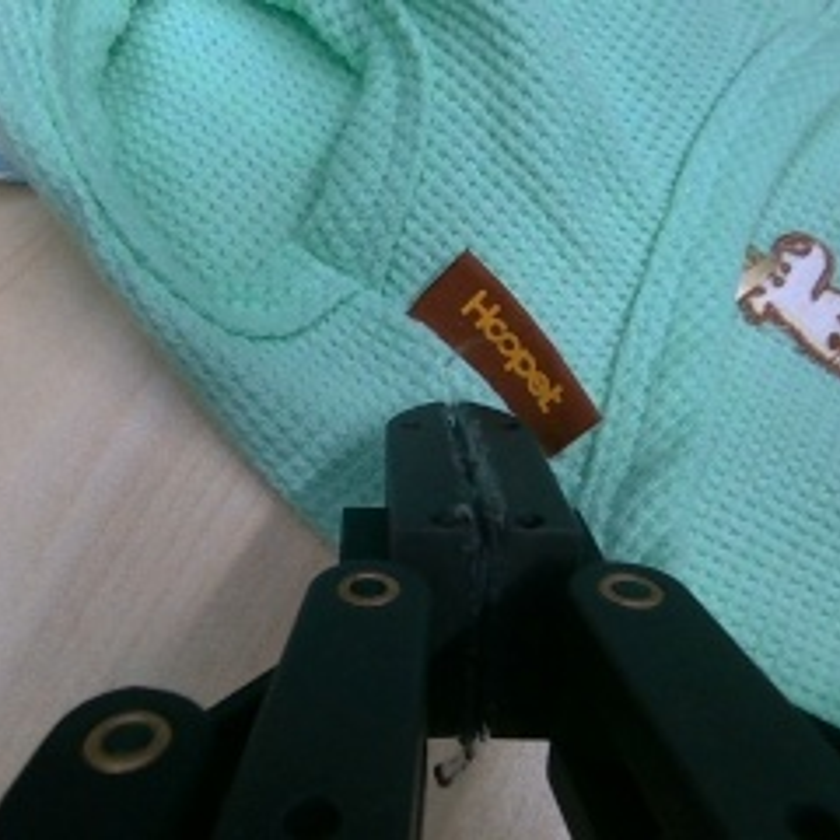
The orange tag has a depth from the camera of 108 mm.
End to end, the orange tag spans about 30 mm.
